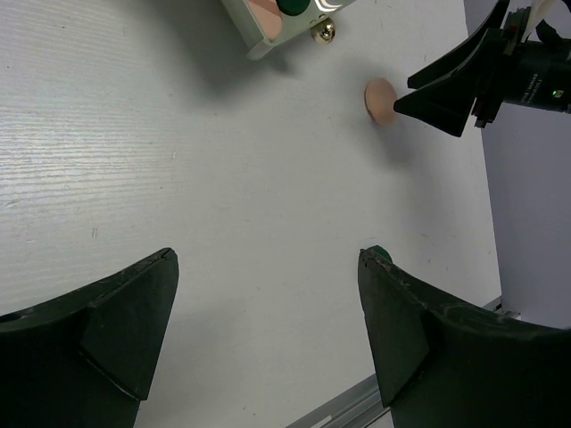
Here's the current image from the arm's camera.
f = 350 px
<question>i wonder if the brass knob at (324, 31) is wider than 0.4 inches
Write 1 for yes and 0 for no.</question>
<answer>1</answer>
